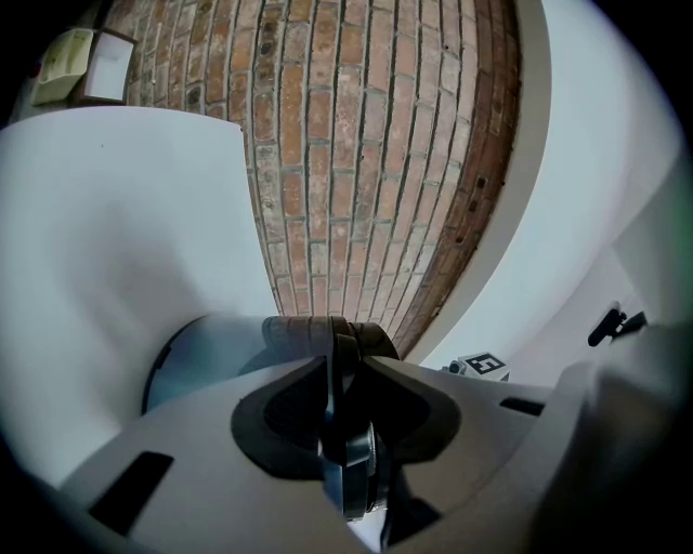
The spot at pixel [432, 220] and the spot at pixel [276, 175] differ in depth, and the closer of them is the spot at pixel [276, 175].
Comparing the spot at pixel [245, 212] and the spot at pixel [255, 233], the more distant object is the spot at pixel [255, 233].
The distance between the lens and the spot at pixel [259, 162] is 12.0 inches.
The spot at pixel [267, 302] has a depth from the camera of 18.9 inches.
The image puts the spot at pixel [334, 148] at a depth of 12.1 inches.
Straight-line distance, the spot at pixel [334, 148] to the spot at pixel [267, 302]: 17.9 inches.
